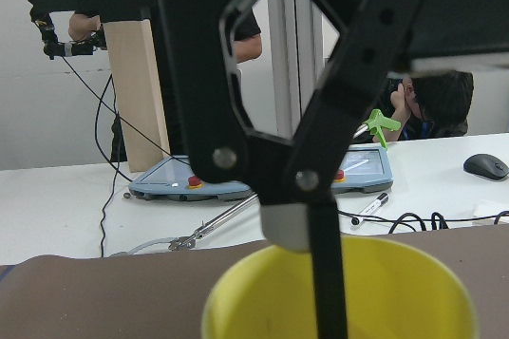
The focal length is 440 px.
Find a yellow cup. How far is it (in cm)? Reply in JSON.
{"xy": [410, 310], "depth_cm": 14.6}
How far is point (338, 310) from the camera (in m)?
0.128
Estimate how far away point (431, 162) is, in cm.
115.1
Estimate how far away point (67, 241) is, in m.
0.864
